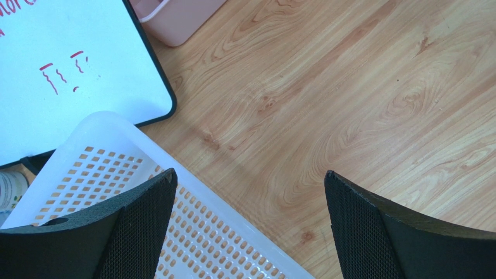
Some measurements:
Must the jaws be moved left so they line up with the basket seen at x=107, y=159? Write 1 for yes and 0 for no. 1
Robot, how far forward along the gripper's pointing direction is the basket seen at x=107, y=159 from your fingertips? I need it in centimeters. 8.9
